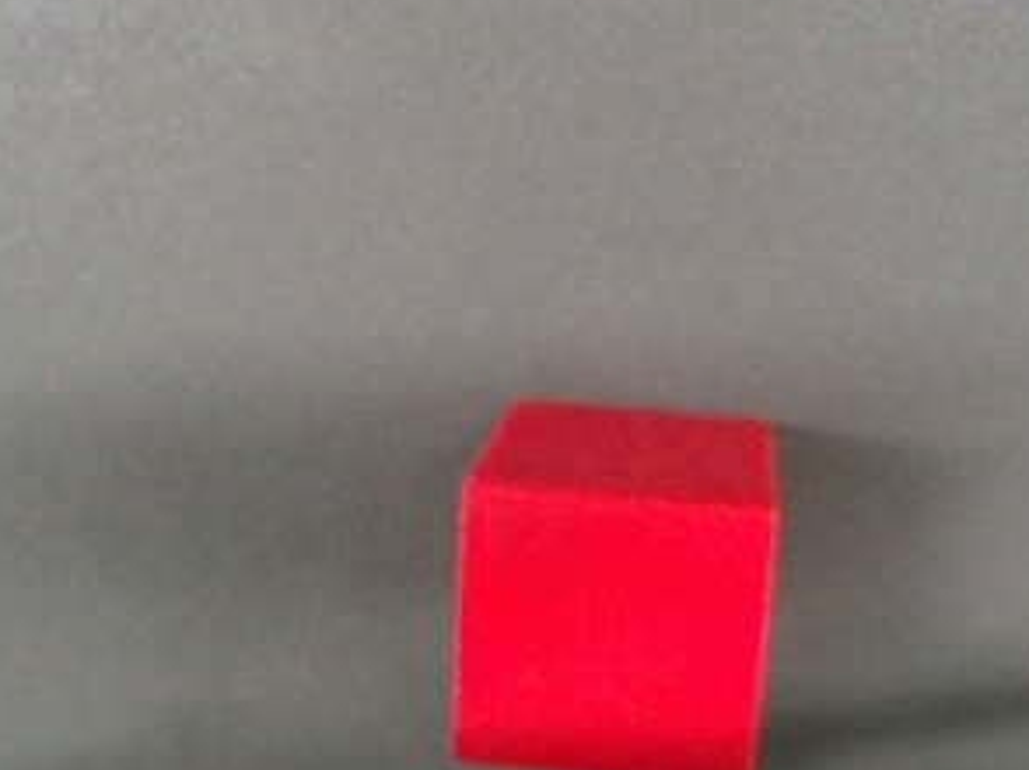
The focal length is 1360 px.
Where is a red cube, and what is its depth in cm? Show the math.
Position in the image: (617, 593)
Edge pixels: (456, 580), (773, 608)
Apparent size = √((773 − 456)² + (608 − 580)²) = 318 px
Actual size ≈ 3.4 cm
Distance = focal length × actual size ÷ apparent size = 1360 × 3.4 ÷ 318 = 14.5 cm
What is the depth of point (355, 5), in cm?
17.1
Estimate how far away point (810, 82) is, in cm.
16.8
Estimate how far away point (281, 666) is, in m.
0.191
